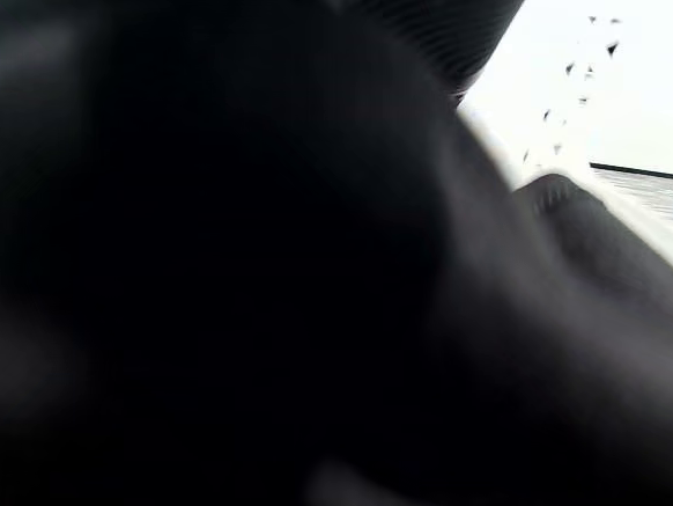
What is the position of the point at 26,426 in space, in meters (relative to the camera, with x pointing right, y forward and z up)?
(-0.054, 0.060, -0.030)

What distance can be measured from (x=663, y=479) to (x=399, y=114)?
83 mm

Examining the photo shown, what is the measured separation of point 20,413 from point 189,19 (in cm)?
7.4

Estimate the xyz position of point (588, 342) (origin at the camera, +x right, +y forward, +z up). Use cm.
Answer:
(4.9, 7.2, -1.7)

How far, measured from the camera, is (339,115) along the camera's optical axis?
0.244 feet

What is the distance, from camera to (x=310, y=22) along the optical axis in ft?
0.235

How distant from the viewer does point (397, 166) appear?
7.9 centimetres

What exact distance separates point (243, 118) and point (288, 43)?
0.053ft

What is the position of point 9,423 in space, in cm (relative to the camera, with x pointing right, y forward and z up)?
(-5.6, 5.9, -2.9)

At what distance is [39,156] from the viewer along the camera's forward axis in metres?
0.060

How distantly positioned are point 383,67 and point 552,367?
7.2cm

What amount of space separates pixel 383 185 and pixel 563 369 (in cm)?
5.3

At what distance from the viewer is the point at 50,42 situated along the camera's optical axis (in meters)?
0.062

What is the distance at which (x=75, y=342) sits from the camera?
65 millimetres

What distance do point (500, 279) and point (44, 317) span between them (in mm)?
87

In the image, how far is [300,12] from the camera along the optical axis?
0.232ft

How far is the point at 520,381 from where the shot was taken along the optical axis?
0.078 m

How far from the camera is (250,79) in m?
0.068
